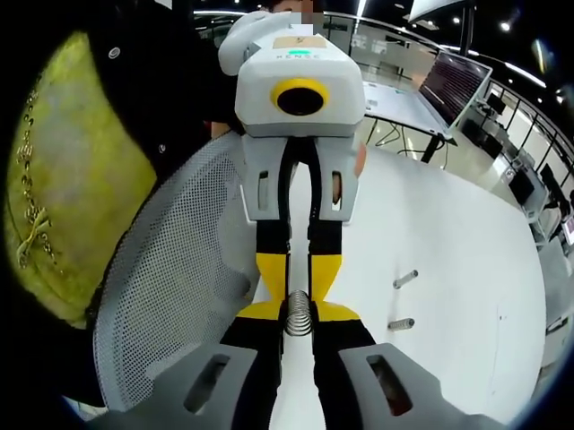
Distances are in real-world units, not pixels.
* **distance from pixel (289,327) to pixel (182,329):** 0.180 meters
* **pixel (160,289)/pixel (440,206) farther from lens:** pixel (440,206)
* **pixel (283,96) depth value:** 0.076 meters
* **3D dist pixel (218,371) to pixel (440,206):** 0.537 meters
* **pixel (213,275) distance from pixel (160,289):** 0.087 meters
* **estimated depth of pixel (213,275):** 0.247 meters
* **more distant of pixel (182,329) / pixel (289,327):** pixel (182,329)
